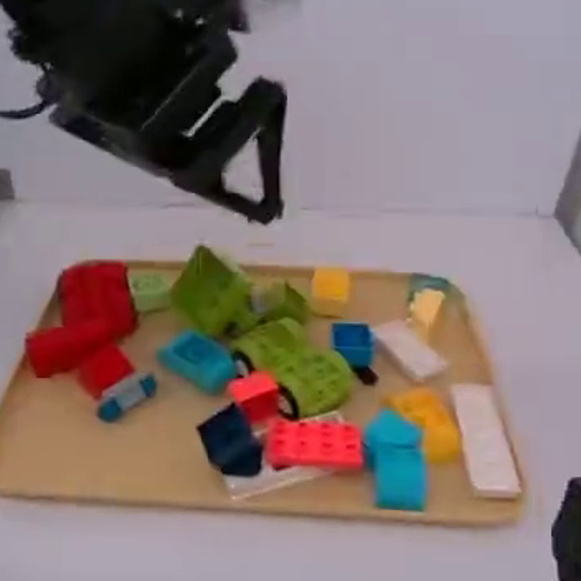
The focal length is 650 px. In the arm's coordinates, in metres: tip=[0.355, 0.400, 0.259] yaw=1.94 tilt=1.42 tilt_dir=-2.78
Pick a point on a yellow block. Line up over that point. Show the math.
Yellow block: at (421, 405)
Where the gripper would land: below the image
Gap right in the image ≈ 0.132 m
Gap up in the image ≈ 0.283 m
Image right, in the arm's axes = (cos(yaw), sin(yaw)) = (cos(1.94), sin(1.94)) = (-0.361, 0.933)
Image up, in the arm's axes = (-sin(yaw), cos(yaw)) = (-0.933, -0.361)
Move = gap right · image right + gap up · image up = 0.132 · (-0.361, 0.933) + 0.283 · (-0.933, -0.361) = (-0.312, 0.021) m
Target = tip + move = (0.355, 0.400) + (-0.312, 0.021) = (0.043, 0.421) m
Length of the move = √((-0.312)² + 0.021²) = 0.313 m
Already lined up (within 0.02 m)? 0.313 ≥ 0.02, so no
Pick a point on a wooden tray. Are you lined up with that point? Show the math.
Wooden tray: at (43, 446)
Where the gripper would land: below the image
Gap right in the image ≈ -0.141 m
Gap up in the image ≈ 0.253 m
Image right, in the arm's axes = (cos(yaw), sin(yaw)) = (cos(1.94), sin(1.94)) = (-0.361, 0.933)
Image up, in the arm's axes = (-sin(yaw), cos(yaw)) = (-0.933, -0.361)
Move = gap right · image right + gap up · image up = -0.141 · (-0.361, 0.933) + 0.253 · (-0.933, -0.361) = (-0.185, -0.223) m
Target = tip + move = (0.355, 0.400) + (-0.185, -0.223) = (0.170, 0.177) m
Length of the move = √((-0.185)² + (-0.223)²) = 0.290 m
Lined up (within 0.02 m)? 0.290 ≥ 0.02, so no
